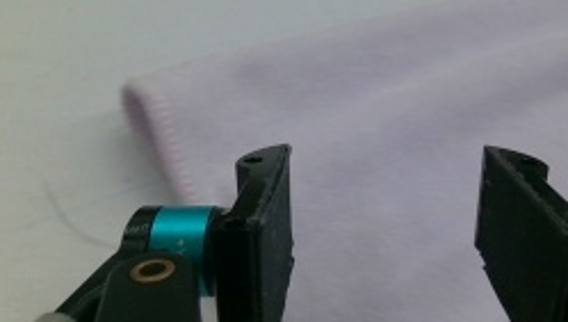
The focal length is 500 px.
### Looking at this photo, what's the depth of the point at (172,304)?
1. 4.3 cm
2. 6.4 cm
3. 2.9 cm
2.

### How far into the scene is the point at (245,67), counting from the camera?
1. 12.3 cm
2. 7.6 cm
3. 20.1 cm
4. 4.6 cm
3.

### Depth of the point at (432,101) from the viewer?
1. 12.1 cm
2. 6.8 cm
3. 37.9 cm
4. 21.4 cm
4.

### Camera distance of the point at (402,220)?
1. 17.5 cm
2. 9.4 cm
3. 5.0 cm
1.

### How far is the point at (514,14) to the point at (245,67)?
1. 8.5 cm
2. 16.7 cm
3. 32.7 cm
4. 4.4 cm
2.

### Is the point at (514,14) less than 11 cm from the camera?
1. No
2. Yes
1.

